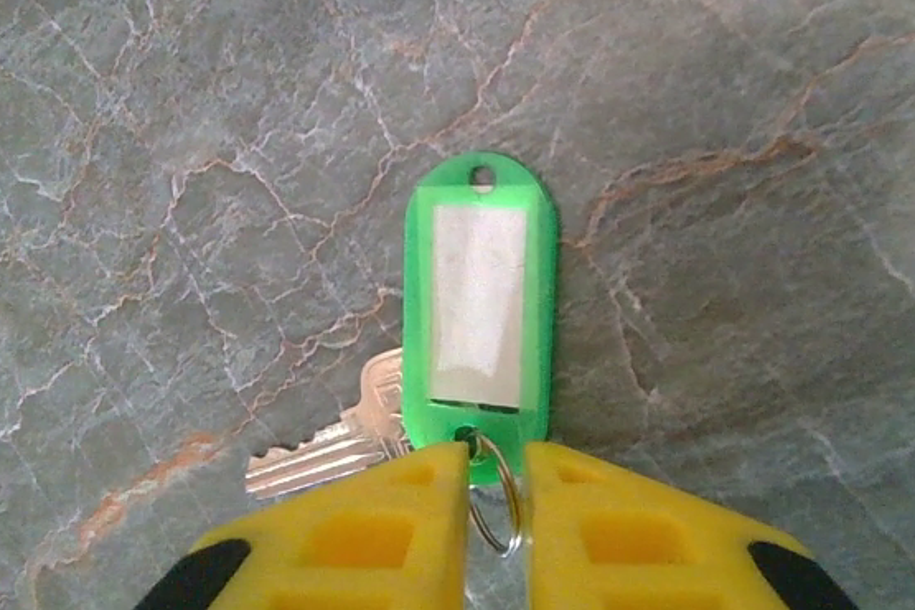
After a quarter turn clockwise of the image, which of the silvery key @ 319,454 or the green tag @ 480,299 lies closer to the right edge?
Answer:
the green tag
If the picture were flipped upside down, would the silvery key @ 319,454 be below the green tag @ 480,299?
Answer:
no
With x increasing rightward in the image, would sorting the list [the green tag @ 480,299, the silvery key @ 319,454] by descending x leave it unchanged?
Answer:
yes
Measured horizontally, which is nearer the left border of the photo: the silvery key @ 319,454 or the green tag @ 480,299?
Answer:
the silvery key
